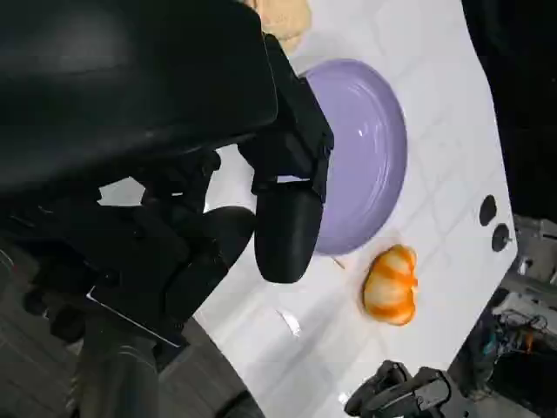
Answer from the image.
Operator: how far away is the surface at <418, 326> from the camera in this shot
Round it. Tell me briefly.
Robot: Looks like 0.53 m.
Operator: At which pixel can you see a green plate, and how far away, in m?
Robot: No green plate in view, so I can't say.
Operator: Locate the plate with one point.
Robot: <370, 148>
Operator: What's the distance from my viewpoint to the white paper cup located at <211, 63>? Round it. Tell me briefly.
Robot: I can't see the white paper cup here.
